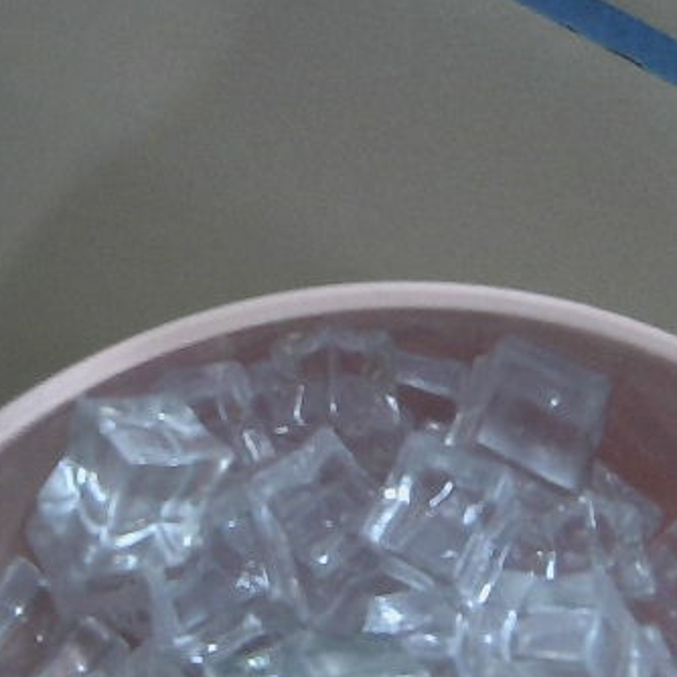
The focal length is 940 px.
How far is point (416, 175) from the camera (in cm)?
23.3
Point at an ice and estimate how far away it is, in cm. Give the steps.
Location: (532, 408)
Edges: (468, 383), (600, 437)
Apparent size = sqrt((600 - 468)^2 + (437 - 383)^2) = 143 px
Physical size ≈ 2.6 cm
Depth = focal length * physical size / apparent size = 940 * 2.6 / 143 = 17.1 cm
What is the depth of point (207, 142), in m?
0.231
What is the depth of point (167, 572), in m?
0.170
